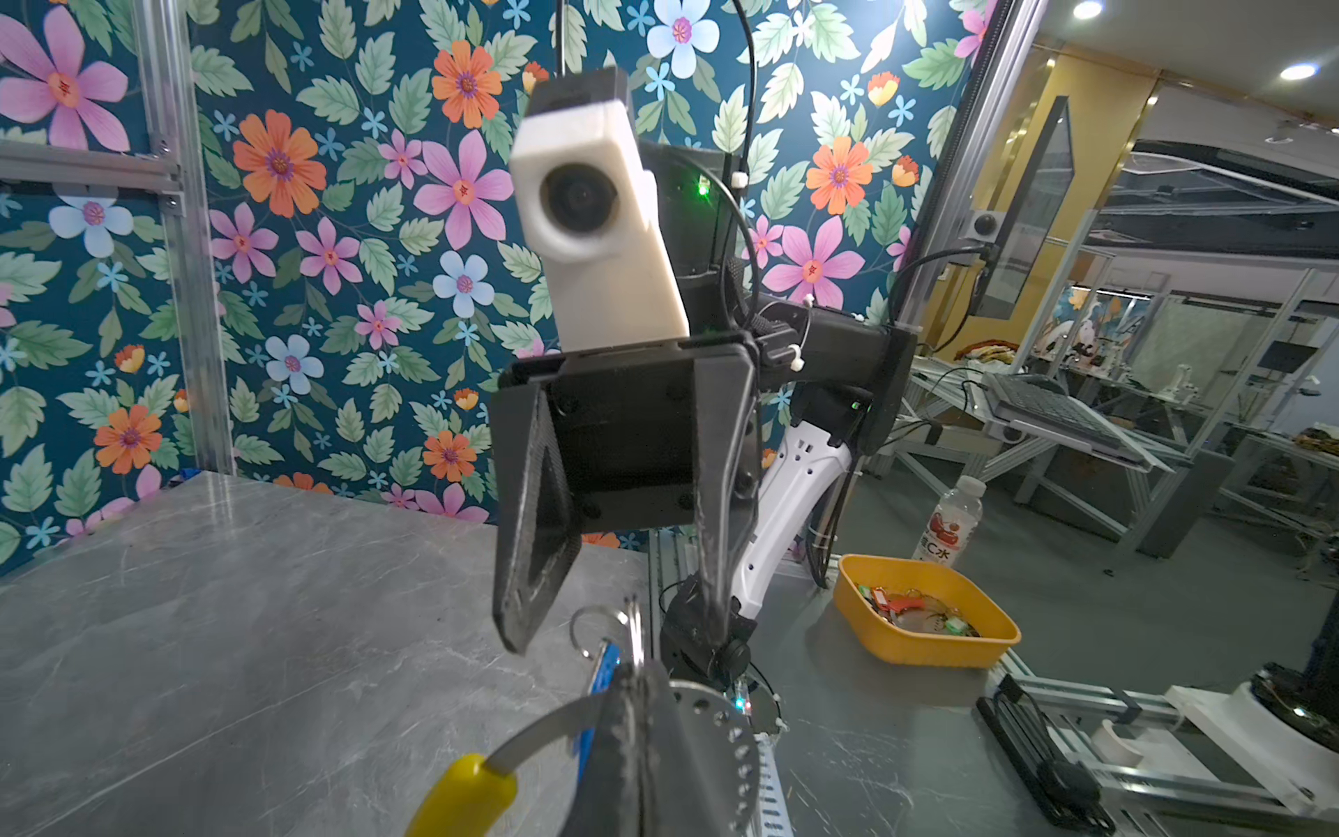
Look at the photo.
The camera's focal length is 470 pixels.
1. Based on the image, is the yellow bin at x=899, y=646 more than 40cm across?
No.
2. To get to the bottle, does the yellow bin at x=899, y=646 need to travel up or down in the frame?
Up.
